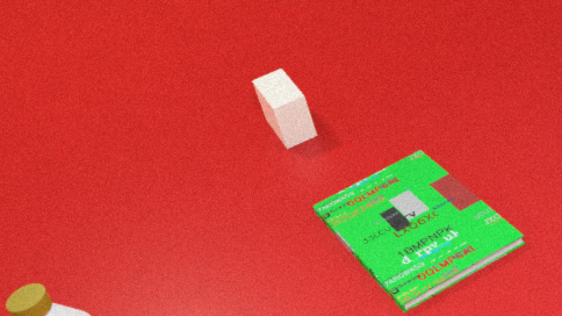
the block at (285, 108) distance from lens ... 110.2cm.
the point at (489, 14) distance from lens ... 124.8cm.
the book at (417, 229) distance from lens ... 93.2cm.
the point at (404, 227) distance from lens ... 94.0cm.
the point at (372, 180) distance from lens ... 101.5cm.
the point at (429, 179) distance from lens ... 98.9cm.
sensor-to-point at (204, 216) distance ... 106.9cm.
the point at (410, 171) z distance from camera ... 100.9cm.
